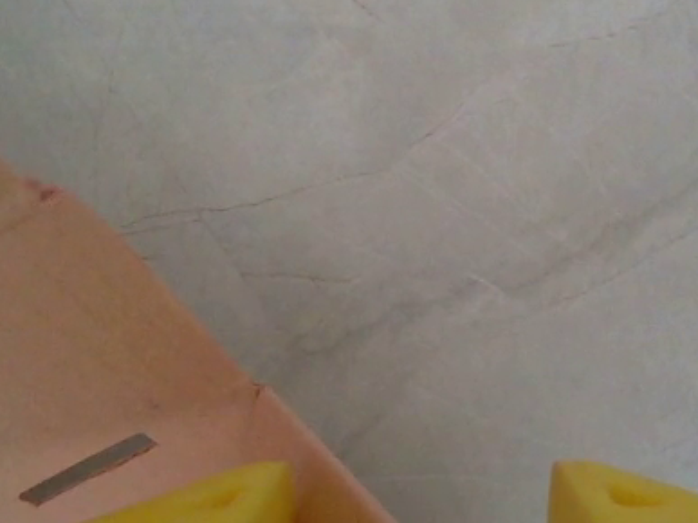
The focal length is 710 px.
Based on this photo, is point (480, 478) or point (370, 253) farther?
point (480, 478)

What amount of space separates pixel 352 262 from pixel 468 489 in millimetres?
90

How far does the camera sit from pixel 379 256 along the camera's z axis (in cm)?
17.4

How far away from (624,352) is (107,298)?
0.560 feet

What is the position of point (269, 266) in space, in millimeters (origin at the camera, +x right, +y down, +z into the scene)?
(-17, 1, 161)

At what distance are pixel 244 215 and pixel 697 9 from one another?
14.9cm

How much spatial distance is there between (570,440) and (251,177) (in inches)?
5.80

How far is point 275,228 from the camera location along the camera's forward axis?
6.25 inches

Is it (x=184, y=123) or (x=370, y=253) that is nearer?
(x=184, y=123)

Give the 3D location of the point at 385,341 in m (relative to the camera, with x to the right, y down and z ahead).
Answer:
(0.010, 0.020, 0.183)

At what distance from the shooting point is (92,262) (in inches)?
5.31

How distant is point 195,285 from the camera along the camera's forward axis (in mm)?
155

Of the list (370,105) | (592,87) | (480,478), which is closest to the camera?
(370,105)

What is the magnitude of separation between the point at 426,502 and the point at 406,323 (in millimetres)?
60

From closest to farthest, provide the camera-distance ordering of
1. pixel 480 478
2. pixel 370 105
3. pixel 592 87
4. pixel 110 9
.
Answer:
pixel 110 9, pixel 370 105, pixel 592 87, pixel 480 478

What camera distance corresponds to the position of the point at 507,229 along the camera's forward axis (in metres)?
0.191

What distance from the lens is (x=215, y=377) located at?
153 mm

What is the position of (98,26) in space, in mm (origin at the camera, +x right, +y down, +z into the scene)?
(-45, -42, 130)

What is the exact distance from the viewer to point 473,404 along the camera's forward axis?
0.206 m

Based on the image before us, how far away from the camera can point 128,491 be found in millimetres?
149

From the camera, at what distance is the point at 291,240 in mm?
162

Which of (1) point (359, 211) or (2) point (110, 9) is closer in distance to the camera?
(2) point (110, 9)

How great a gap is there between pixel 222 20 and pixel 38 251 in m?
0.055
